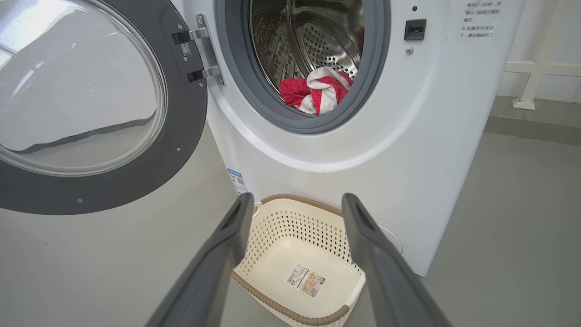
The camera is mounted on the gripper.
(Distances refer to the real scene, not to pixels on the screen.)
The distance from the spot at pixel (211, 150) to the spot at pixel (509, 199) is 1174 mm.
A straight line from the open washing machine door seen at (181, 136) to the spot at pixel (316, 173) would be 303 mm long.
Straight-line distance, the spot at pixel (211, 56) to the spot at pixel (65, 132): 303 mm.
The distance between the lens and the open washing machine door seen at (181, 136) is 484 mm.
